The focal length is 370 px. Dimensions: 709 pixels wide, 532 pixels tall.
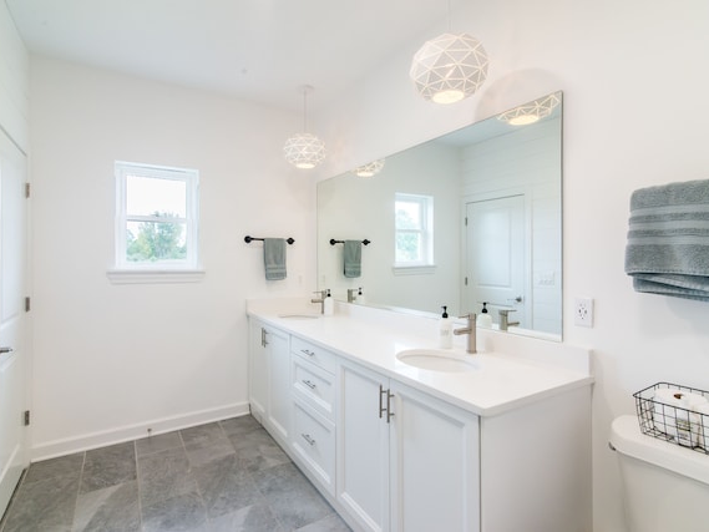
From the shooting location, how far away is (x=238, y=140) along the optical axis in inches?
124

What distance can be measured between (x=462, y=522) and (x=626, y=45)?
1.79 m

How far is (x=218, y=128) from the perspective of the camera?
3.06 meters

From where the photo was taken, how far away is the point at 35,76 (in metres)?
2.41

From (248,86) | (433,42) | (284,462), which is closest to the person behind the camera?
(433,42)

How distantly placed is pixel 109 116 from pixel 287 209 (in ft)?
4.88

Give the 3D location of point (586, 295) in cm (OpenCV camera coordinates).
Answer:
(94, 12, 154)

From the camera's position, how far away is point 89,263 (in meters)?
2.58

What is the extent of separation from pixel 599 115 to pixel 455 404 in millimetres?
1244

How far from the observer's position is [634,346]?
1.40 metres

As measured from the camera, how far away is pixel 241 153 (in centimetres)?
316

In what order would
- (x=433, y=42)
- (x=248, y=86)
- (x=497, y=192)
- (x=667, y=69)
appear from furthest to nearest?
(x=248, y=86), (x=497, y=192), (x=433, y=42), (x=667, y=69)

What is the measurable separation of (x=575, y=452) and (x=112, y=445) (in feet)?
9.52

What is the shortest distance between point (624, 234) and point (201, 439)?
9.47 ft

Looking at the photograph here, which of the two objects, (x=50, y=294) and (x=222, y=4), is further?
(x=50, y=294)

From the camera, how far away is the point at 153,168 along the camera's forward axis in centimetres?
285

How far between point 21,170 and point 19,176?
77 millimetres

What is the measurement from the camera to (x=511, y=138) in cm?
179

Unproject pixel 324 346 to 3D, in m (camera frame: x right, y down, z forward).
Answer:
(-0.16, 0.44, 2.01)

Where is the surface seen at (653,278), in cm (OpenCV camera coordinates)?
(99, 4, 126)

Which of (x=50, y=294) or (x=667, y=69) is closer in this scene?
(x=667, y=69)

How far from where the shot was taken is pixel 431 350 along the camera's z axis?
74.9 inches

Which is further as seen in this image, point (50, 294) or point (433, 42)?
point (50, 294)
